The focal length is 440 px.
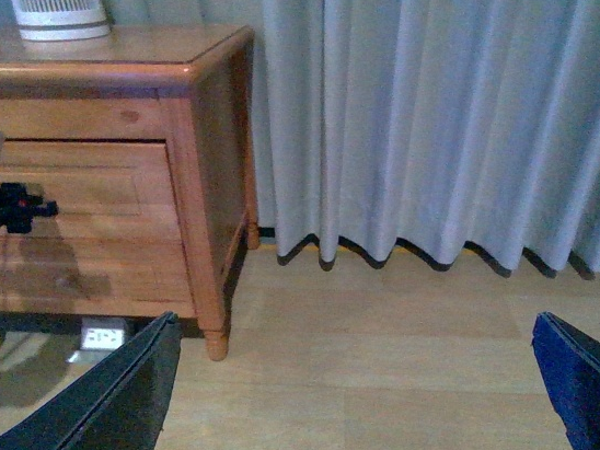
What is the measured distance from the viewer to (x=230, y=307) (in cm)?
91.4

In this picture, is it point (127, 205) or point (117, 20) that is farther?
point (117, 20)

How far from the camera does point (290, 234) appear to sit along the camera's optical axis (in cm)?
98.6

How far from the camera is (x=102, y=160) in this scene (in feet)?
1.812

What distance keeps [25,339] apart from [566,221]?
1073 mm

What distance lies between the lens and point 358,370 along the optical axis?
75.7 cm

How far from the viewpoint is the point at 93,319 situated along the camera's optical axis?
780mm

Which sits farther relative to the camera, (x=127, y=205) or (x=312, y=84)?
(x=312, y=84)

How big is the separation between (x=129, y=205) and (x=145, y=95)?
15.1 centimetres

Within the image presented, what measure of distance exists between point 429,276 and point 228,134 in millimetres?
562

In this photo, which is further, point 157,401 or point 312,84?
point 312,84

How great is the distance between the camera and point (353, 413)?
683 mm

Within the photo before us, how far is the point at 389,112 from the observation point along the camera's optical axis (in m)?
0.788

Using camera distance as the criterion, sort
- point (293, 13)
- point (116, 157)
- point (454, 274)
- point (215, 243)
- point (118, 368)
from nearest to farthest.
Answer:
point (118, 368) < point (116, 157) < point (215, 243) < point (293, 13) < point (454, 274)

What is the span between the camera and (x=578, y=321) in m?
0.848

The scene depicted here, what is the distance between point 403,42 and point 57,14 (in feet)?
1.749

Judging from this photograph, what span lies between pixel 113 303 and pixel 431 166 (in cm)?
63.5

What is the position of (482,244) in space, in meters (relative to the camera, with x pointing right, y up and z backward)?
(0.405, -0.044, -0.949)

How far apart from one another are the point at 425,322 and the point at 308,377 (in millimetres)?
272

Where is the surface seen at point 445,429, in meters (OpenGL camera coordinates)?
(0.223, -0.315, -0.653)

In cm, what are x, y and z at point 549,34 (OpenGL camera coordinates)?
(41.4, 31.7, -70.5)

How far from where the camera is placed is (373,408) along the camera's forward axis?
690 millimetres

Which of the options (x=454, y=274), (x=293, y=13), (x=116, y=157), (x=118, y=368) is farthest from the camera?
(x=454, y=274)
